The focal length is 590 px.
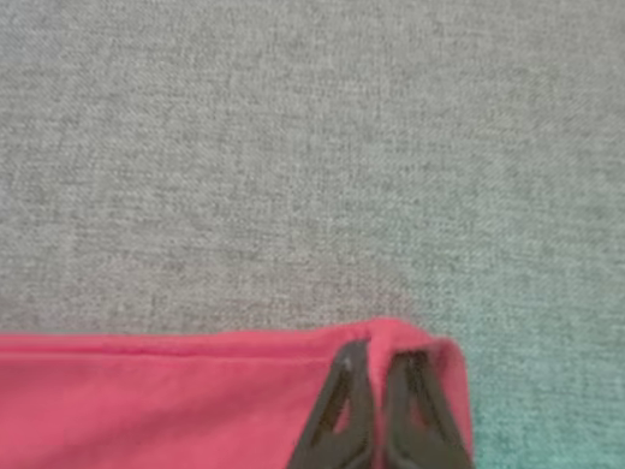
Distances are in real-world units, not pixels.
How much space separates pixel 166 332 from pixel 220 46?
0.221ft

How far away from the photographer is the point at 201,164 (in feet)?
0.406

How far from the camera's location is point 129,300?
0.111 metres

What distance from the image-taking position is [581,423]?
0.316 ft

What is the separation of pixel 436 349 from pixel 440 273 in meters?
0.017

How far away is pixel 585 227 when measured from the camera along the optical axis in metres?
0.113

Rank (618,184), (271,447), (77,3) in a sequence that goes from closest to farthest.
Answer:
(271,447)
(618,184)
(77,3)

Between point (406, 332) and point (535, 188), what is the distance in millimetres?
43

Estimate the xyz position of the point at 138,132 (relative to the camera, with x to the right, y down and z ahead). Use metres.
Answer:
(-0.035, -0.020, 0.128)

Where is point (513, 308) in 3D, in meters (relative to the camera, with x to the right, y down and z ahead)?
(0.037, 0.014, 0.106)

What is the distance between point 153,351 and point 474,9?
10.6cm

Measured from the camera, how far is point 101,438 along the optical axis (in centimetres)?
9.8

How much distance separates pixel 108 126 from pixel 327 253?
0.053 meters

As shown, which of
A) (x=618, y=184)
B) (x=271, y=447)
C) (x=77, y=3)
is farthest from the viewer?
(x=77, y=3)

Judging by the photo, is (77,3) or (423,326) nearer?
(423,326)

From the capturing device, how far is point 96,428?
0.324 ft

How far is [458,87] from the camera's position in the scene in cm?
13.1

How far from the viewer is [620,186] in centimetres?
11.8

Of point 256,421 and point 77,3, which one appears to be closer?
point 256,421

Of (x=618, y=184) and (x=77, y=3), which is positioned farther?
(x=77, y=3)

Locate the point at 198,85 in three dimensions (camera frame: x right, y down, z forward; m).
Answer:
(-0.024, -0.031, 0.134)

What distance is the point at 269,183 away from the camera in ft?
0.397
